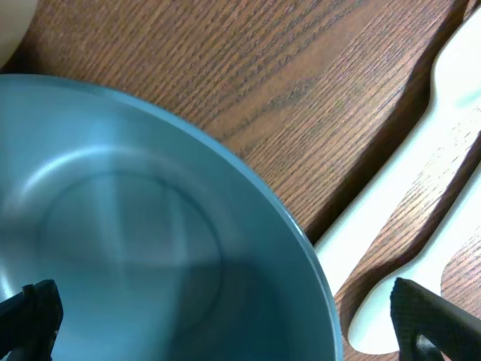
<question>Which side of the photo is the white fork at column 479, row 53 not on, right or left?</question>
<answer>left</answer>
<question>I want to add a text label beside the white fork at column 479, row 53 on its side away from the gripper. Should it go to the right or left of the white fork at column 479, row 53?</question>
<answer>right</answer>
